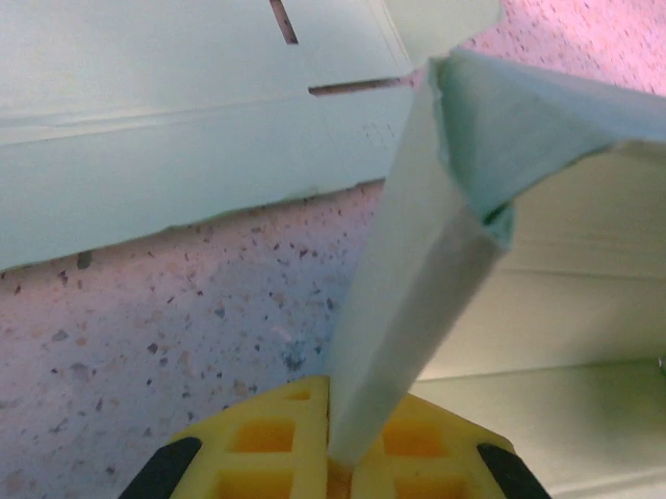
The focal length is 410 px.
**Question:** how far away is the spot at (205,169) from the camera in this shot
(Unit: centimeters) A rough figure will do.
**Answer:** 12 centimeters

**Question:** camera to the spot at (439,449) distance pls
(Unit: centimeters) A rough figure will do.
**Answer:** 6 centimeters

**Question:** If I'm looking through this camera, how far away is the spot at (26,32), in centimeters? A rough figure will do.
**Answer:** 11 centimeters

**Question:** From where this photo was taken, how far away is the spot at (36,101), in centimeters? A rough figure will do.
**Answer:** 11 centimeters

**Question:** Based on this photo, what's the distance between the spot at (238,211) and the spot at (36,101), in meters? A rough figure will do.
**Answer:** 0.06 meters

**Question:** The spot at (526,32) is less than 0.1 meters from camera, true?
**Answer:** no

